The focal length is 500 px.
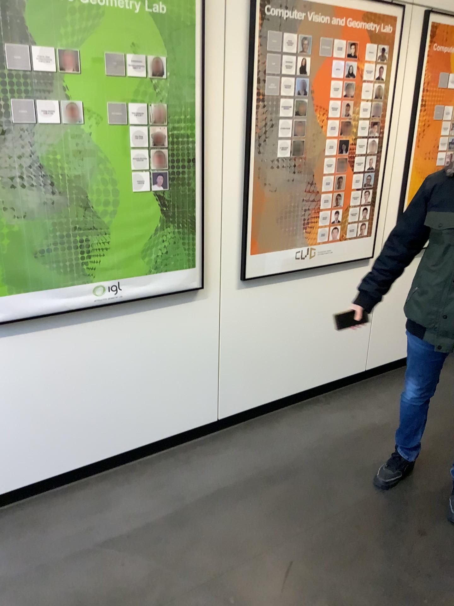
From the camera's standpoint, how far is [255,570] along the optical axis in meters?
1.89

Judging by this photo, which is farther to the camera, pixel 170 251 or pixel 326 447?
pixel 326 447

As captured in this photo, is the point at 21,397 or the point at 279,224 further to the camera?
the point at 279,224

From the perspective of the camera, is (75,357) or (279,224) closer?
(75,357)

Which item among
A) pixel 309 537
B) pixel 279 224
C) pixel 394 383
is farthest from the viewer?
pixel 394 383

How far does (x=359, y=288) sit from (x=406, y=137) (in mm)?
1142

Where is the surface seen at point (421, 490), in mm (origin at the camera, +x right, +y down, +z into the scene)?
(896, 890, 2316)

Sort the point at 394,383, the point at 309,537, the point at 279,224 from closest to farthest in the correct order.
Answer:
1. the point at 309,537
2. the point at 279,224
3. the point at 394,383

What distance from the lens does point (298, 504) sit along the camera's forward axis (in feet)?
7.25

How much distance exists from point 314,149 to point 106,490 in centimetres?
188

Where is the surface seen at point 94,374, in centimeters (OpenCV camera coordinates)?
(-58, 34, 221)

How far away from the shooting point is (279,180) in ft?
7.88

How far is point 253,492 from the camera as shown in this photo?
228 cm

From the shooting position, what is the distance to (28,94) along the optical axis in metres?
1.72

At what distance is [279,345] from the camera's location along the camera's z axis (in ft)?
9.08

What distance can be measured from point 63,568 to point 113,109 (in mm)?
1723

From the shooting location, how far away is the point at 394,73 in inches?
102

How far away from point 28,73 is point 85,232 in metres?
0.58

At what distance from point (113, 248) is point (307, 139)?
109 centimetres

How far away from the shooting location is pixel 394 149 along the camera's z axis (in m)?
2.76

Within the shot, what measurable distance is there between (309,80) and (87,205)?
1.19 meters

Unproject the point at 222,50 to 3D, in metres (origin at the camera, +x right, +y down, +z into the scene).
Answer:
(-0.02, -1.01, 2.07)

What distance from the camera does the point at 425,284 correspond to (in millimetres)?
1982
